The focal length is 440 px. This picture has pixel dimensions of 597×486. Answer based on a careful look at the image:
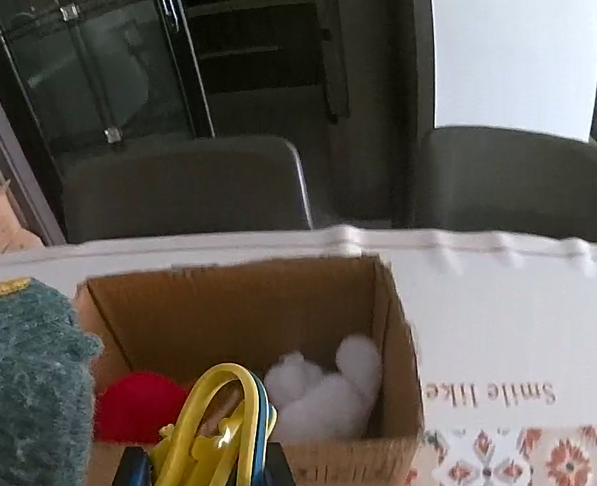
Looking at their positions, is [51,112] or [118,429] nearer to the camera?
[118,429]

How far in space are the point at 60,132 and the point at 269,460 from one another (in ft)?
5.616

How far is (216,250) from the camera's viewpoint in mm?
584

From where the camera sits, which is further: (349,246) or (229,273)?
(349,246)

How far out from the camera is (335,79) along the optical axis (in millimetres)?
1522

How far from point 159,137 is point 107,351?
4.279ft

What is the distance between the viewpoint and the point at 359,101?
60.89 inches

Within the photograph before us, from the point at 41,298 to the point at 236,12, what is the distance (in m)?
3.133

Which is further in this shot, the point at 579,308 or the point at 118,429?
the point at 579,308

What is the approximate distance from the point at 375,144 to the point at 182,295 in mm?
1430

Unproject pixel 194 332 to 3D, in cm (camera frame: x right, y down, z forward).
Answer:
(-8.6, 7.4, 35.2)

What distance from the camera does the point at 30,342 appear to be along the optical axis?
0.127 meters

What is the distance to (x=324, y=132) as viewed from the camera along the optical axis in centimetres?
252.3

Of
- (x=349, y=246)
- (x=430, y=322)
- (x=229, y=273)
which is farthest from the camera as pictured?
(x=349, y=246)

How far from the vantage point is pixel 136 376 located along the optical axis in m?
0.297

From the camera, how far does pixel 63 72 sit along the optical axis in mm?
1335

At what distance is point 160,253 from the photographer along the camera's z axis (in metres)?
0.589

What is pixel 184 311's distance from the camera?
0.336 meters

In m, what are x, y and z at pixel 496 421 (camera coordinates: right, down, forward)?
(0.193, 0.151, 0.360)

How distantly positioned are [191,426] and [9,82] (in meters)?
1.718

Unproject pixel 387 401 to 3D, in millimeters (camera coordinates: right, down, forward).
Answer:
(68, 111, 302)

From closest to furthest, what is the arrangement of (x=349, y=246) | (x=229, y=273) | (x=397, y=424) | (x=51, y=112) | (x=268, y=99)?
(x=397, y=424), (x=229, y=273), (x=349, y=246), (x=51, y=112), (x=268, y=99)

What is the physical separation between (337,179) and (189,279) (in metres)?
1.496
